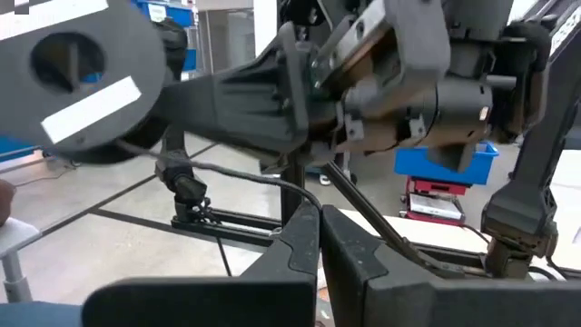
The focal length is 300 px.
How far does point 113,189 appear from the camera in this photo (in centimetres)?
250.8

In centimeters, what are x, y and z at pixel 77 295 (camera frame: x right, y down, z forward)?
(-105.8, 64.5, 143.5)

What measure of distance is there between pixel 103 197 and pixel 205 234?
220.7 centimetres

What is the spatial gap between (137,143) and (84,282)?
1.83m

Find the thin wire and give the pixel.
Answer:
(308, 193)

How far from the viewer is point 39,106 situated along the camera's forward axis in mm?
101

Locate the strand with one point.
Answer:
[227, 171]

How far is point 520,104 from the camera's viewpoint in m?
0.20

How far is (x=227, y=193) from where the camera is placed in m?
2.42

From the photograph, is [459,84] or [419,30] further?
[459,84]

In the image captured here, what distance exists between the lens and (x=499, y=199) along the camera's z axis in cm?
42.6

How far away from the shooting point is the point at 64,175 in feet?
9.09

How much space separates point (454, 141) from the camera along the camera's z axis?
194 mm

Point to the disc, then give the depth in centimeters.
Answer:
[78, 82], 11.1 centimeters

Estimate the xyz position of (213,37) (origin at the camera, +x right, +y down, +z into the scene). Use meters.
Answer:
(-1.280, -2.087, 4.799)

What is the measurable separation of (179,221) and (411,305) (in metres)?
0.65

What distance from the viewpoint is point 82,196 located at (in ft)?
7.84

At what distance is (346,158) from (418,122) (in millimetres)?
2392

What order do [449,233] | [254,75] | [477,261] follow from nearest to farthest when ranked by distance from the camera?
[254,75] → [477,261] → [449,233]

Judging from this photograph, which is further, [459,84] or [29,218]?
[29,218]
